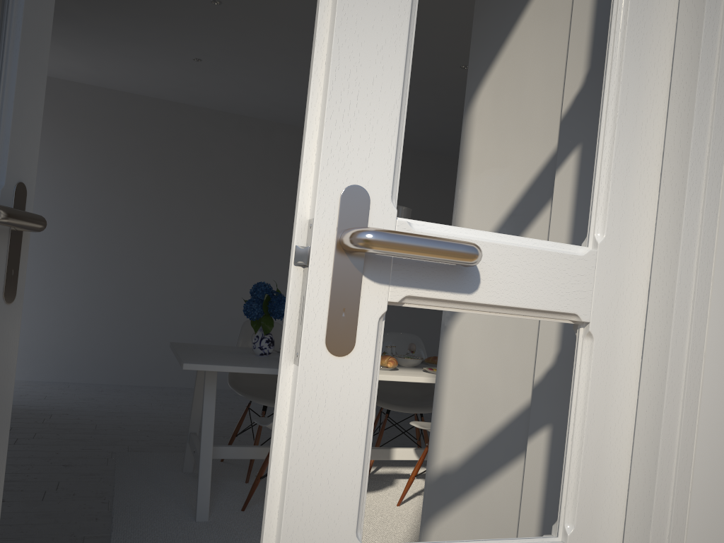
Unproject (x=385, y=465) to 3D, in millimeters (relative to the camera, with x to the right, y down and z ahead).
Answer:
(142, 1017, 3757)

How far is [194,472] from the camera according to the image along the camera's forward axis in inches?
127

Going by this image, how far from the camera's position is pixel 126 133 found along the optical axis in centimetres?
551

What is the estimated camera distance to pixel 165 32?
4.06 metres

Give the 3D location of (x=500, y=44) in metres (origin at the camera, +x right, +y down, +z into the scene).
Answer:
(0.37, -0.67, 1.67)

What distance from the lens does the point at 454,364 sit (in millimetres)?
1723

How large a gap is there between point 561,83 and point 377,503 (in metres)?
2.24

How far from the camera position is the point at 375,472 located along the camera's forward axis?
141 inches

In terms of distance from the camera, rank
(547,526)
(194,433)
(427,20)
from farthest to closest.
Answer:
1. (427,20)
2. (194,433)
3. (547,526)

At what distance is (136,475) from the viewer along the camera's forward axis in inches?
122

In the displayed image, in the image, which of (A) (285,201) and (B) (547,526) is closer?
(B) (547,526)

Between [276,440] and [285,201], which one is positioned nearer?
[276,440]

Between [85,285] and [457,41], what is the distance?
3.71 meters

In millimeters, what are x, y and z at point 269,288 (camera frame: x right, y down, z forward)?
(-439, -34, 2980)

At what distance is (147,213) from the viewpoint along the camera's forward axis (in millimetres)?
5596

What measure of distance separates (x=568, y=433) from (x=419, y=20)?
3102 millimetres

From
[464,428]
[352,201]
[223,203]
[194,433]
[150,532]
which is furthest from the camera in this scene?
[223,203]

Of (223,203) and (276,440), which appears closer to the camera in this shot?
(276,440)

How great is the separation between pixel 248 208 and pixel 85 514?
3.77 metres

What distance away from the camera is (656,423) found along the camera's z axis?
0.93 meters

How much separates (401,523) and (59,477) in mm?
1623

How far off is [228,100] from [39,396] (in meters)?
2.85

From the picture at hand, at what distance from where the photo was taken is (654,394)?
37.0 inches
